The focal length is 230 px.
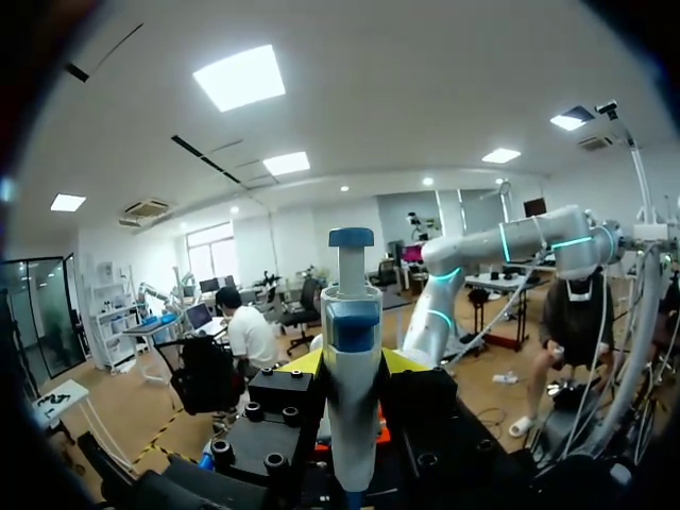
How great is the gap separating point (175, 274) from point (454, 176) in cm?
538.9

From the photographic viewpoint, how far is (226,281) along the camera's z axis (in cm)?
494.2

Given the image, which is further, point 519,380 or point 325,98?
point 325,98

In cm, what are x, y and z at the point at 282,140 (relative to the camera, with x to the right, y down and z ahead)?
(-78.7, -143.6, 221.9)

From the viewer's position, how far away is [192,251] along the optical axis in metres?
4.87

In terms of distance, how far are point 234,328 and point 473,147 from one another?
3.93 metres

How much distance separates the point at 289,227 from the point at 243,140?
3193mm

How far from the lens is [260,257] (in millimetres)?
5059

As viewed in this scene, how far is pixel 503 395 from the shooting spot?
125.7 centimetres

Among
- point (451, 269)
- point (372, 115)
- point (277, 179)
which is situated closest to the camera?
point (451, 269)

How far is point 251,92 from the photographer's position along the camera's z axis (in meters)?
1.22

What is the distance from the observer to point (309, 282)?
3211 mm

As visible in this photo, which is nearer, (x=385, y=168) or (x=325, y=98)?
(x=325, y=98)

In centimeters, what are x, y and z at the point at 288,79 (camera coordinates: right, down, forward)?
(-47.9, -143.7, 124.2)

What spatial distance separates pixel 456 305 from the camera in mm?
3805

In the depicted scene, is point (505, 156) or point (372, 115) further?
point (505, 156)

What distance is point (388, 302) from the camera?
2036mm

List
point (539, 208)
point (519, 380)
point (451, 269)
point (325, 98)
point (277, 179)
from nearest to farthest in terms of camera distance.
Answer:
point (451, 269)
point (519, 380)
point (325, 98)
point (277, 179)
point (539, 208)

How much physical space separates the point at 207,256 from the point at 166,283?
1356 millimetres

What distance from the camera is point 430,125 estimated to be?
227.0 centimetres

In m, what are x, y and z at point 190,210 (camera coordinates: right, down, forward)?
(-3.046, -1.048, 3.418)

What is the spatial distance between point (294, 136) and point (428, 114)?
1530 mm

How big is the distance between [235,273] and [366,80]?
4.98 m
